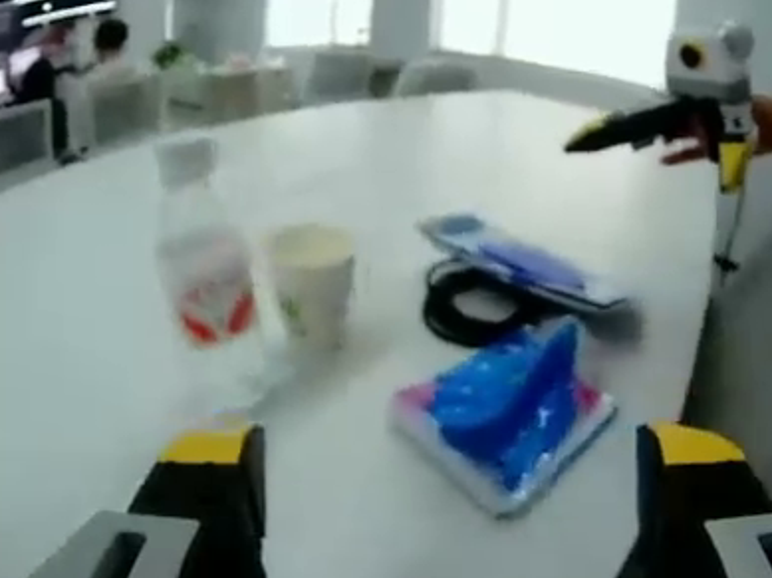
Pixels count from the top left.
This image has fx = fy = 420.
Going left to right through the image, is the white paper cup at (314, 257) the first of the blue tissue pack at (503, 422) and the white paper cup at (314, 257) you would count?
yes
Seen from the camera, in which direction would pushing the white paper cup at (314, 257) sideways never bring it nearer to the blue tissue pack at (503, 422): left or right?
left
